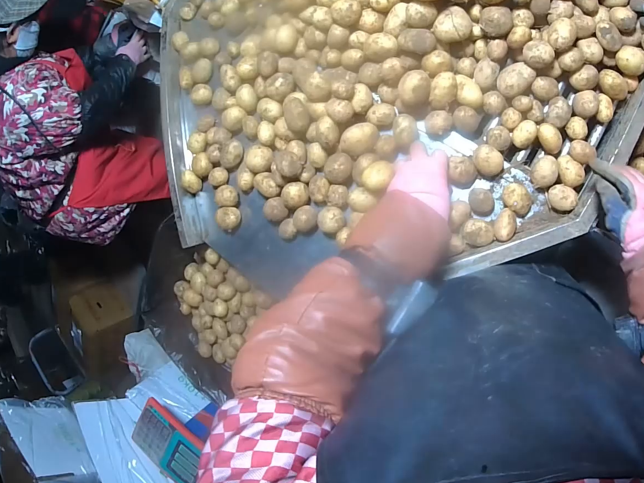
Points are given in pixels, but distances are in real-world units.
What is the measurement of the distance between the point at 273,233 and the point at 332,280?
1.088 feet

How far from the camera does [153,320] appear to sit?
84.3 centimetres

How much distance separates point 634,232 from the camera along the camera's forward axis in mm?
255

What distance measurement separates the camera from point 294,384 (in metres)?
0.273

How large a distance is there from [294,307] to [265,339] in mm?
47

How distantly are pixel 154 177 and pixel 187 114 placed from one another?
16.57 inches

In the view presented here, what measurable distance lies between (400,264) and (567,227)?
282mm

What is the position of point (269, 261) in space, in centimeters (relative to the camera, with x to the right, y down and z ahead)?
(-10.9, 4.1, 68.9)

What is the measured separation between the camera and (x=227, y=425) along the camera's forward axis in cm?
24.3

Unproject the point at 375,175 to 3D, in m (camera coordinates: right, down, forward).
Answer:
(0.078, -0.098, 0.493)

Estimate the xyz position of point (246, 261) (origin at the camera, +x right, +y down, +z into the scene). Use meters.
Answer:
(-0.164, 0.043, 0.718)

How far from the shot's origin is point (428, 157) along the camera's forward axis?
44.2 centimetres

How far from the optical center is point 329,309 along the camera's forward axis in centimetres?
33.2

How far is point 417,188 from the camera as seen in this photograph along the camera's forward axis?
394mm

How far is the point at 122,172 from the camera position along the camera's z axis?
0.929 meters

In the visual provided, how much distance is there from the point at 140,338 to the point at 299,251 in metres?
0.999

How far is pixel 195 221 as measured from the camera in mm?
729
